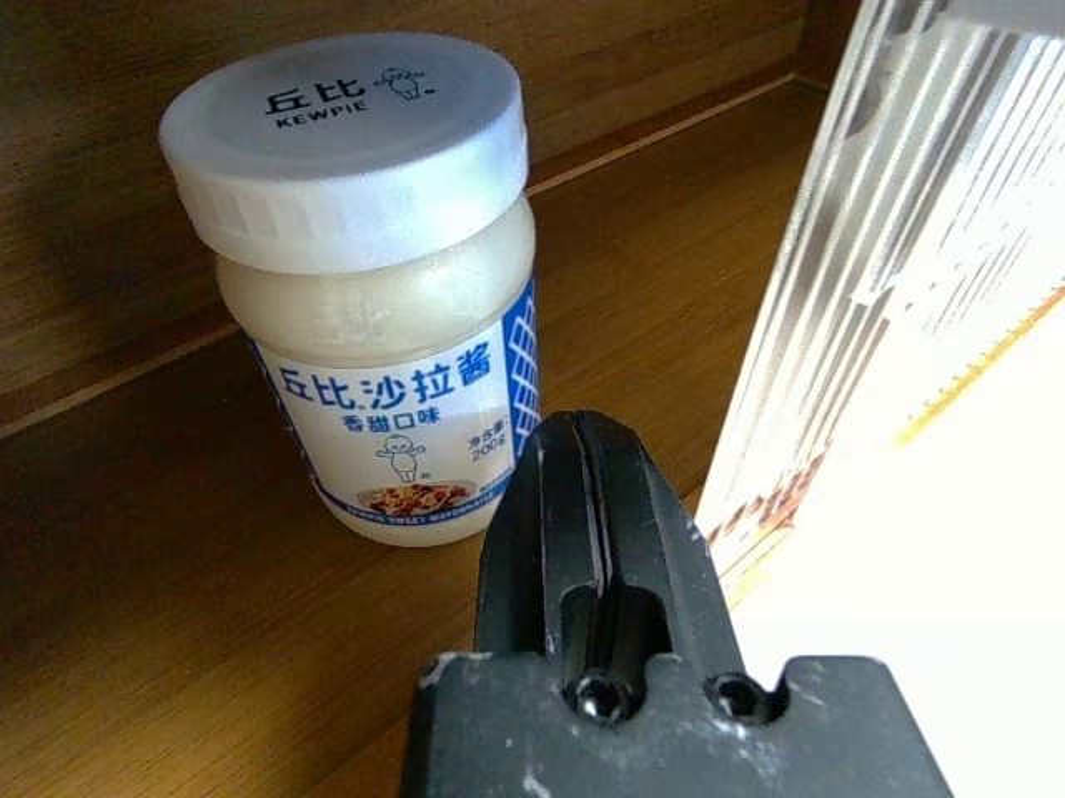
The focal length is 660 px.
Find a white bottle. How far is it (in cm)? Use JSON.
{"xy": [353, 167], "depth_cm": 9.0}
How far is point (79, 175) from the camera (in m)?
0.17
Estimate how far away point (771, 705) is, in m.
0.06
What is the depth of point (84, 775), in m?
0.13
